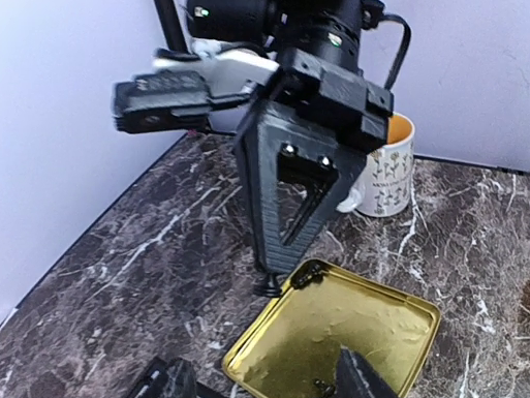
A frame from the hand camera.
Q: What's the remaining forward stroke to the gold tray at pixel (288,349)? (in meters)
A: 0.179 meters
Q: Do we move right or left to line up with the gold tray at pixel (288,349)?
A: right
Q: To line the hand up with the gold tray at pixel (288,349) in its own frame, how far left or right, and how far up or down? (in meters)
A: right: 0.028 meters and down: 0.209 meters
